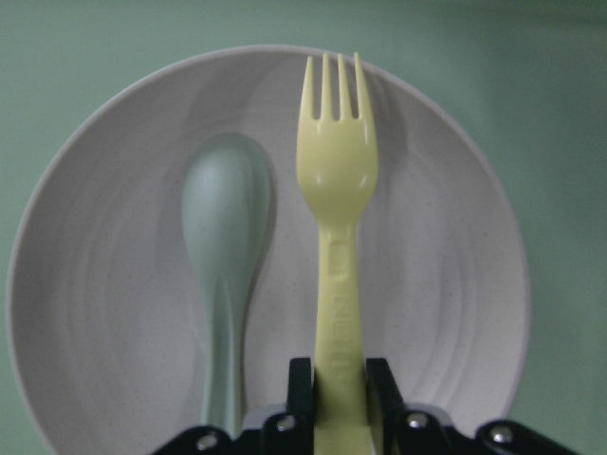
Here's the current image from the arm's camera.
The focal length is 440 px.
i need the depth for the spot at pixel (320, 150)
Give it in centimeters. Don't use digits. Sixteen centimetres.
Report the depth value at the spot at pixel (33, 234). Give it in centimeters. Don't use digits. Eighteen centimetres.
Give me the range from the camera to the spot at pixel (518, 396). Give it in centimeters. Don't use digits. Twenty centimetres.
Need depth of the spot at pixel (417, 249) from the camera. Give it in centimeters. Don't use digits. Nineteen centimetres.
The spot at pixel (384, 52) — depth in centimeters? Don't use digits. Twenty centimetres.
How far away does the spot at pixel (561, 364) sit from the point where this was shot in centimeters? Don't use digits. Twenty centimetres.
How far off is the spot at pixel (527, 360) from whoever took this picture in centimeters? Don't use digits. Twenty centimetres.
